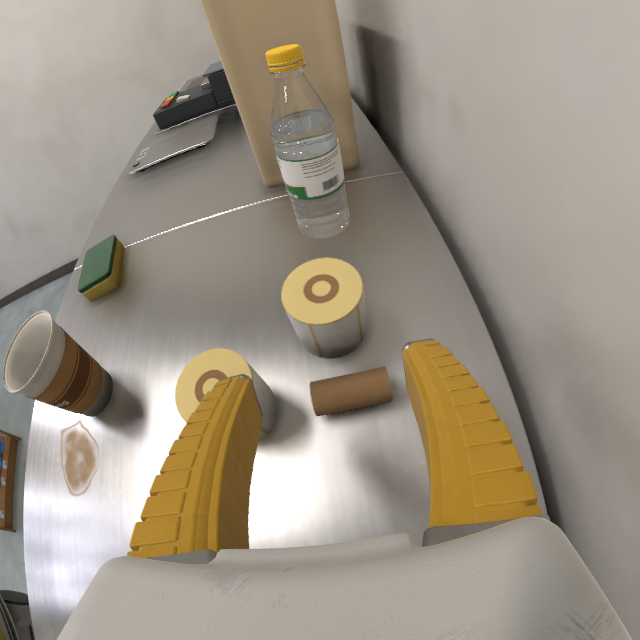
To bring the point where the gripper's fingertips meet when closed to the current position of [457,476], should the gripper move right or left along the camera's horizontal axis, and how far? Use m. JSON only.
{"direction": "right", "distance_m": 0.026}

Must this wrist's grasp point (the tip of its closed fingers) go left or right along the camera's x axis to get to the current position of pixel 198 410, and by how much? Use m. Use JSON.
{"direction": "left", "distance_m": 0.057}

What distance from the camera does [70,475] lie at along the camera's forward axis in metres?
0.265

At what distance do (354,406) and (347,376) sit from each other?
2.4 cm

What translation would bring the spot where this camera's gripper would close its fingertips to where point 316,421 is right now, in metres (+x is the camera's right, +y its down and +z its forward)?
(-0.008, 0.051, 0.100)

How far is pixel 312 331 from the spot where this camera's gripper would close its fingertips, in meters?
0.093

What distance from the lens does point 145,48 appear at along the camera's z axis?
37.67 inches

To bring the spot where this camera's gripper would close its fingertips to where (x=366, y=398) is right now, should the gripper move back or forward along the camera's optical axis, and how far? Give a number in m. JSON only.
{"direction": "forward", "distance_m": 0.079}

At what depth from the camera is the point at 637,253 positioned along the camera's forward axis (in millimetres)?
100

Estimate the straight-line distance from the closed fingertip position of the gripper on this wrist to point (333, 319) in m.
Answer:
0.084

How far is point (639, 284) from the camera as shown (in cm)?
10.3

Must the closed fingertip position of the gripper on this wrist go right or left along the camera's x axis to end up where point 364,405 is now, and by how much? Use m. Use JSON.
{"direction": "right", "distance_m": 0.030}

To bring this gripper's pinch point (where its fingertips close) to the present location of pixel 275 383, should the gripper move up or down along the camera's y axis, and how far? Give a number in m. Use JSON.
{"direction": "down", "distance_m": 0.023}

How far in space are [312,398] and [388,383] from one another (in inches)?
2.35

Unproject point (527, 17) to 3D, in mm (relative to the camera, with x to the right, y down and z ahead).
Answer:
(120, -175, 101)

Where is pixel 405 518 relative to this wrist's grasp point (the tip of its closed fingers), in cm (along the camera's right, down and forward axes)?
(6.0, 11.6, 4.5)

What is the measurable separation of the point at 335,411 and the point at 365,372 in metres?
0.039

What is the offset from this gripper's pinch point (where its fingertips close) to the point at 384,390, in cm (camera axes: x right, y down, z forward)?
(4.4, 2.0, 7.7)

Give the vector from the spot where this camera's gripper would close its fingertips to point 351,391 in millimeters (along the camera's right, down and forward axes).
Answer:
(19, 20, 80)

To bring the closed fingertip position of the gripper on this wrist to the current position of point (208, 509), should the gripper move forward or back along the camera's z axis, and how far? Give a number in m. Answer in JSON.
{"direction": "back", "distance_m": 0.093}
